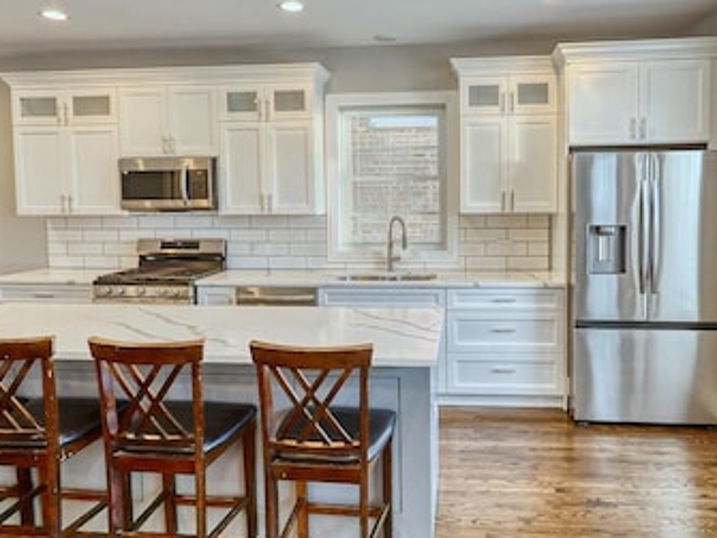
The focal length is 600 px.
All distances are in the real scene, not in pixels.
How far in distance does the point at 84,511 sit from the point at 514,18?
366 centimetres

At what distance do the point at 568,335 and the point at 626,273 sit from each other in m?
0.61

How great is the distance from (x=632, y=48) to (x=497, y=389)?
96.7 inches

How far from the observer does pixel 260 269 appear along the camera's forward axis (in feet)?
16.3

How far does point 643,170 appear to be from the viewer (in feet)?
11.5

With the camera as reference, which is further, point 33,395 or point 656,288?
point 656,288

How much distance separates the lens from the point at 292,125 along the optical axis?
4.48 metres

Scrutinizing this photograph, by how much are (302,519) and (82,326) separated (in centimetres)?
130

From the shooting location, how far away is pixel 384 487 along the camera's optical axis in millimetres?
2505

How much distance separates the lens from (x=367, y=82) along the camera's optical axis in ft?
15.2

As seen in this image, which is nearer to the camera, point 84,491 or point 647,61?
point 84,491

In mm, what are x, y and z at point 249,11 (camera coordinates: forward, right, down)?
(3804, -679, -1646)

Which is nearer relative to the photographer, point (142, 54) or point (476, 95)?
point (476, 95)

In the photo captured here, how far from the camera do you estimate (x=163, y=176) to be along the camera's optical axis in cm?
465

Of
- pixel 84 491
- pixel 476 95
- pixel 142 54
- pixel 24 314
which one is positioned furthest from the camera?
pixel 142 54

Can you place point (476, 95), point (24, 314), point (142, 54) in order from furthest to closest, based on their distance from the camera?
point (142, 54)
point (476, 95)
point (24, 314)

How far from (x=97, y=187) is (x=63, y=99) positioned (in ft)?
2.31

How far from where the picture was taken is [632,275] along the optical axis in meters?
3.62

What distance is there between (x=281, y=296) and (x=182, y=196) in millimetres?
1111

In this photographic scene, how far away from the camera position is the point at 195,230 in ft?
16.5

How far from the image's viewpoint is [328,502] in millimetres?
2552

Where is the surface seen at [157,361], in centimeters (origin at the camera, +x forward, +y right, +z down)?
(209, -66, 30)

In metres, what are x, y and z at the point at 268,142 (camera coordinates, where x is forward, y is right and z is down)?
(4.53, -0.65, -0.96)
